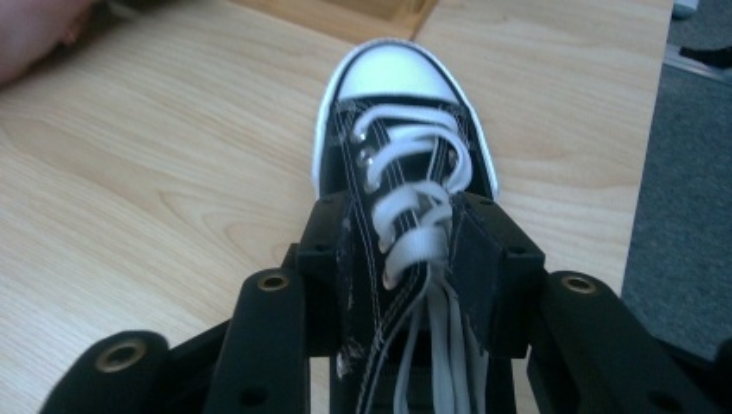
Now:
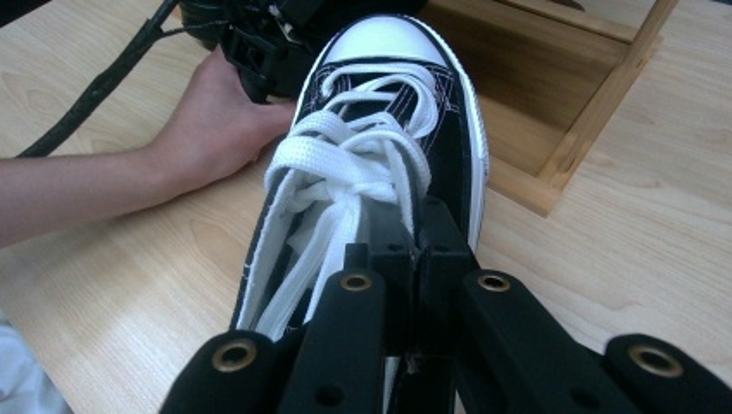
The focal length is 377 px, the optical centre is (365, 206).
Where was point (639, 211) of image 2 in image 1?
[489, 43]
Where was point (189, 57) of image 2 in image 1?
out of view
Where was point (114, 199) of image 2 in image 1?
out of view
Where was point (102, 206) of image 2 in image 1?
out of view
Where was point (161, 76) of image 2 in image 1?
out of view
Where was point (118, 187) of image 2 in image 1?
out of view
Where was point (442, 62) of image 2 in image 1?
moved
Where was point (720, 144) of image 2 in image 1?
out of view
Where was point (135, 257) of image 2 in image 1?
out of view
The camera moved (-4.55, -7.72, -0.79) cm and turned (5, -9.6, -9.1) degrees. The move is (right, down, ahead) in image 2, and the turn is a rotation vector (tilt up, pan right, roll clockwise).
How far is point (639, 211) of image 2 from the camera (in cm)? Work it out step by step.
Match in image 1: (489, 43)
Lens distortion: small
With the camera's turn undone = (489, 43) rotated by (-5, 9.6, 9.1) degrees = (582, 97)
Disparity in y = 97 − 211 = -114 px
Pixels from centre = 97 − 206 = -109 px
Depth = (focal length × move down − pixels from centre × move ahead) / disparity = (377 × (-7.72) − (-109) × (-0.79)) / (-114) = (-2910.44 − 86.11) / (-114) = -2996.55 / (-114) = 26.3 cm
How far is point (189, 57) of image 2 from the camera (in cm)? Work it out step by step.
Match in image 1: out of view, so can't triangulate
Depth ≈ 39.6 cm
